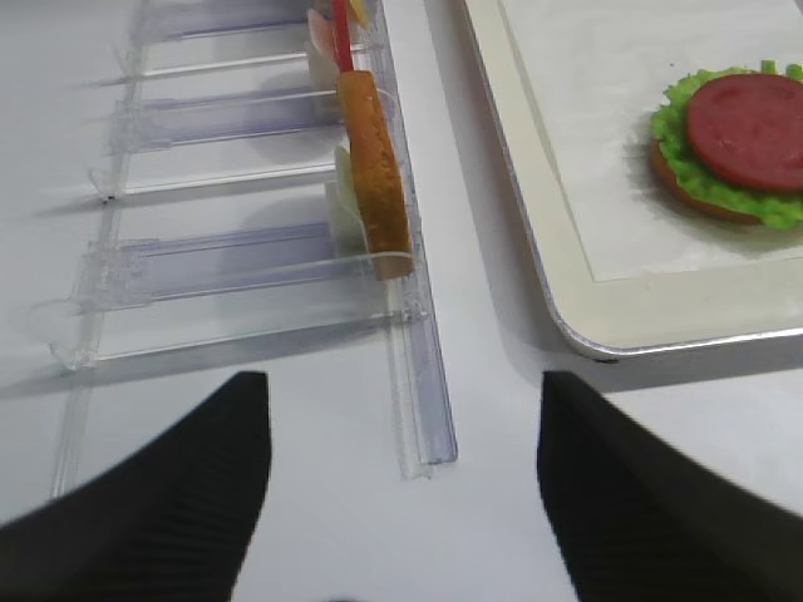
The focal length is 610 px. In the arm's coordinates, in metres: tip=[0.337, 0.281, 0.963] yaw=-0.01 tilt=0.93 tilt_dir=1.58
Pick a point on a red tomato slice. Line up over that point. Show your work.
Red tomato slice: at (745, 118)
Spot straight below the gripper: (413, 541)
Offset right in the picture ≈ 0.184 m
Offset up in the picture ≈ 0.208 m
Picture right, in the arm's axes = (cos(yaw), sin(yaw)) = (cos(-0.01), sin(-0.01)) = (1.000, -0.010)
Picture up, in the arm's axes = (-sin(yaw), cos(yaw)) = (0.010, 1.000)
Move = offset right × picture right + offset up × picture up = 0.184 × (1.000, -0.010) + 0.208 × (0.010, 1.000) = (0.186, 0.206) m
New position = tip + move = (0.337, 0.281) + (0.186, 0.206) = (0.523, 0.487) m
Distance to move = √(0.186² + 0.206²) = 0.278 m
Lined up before the move (within 0.02 m)? 0.278 ≥ 0.02, so no
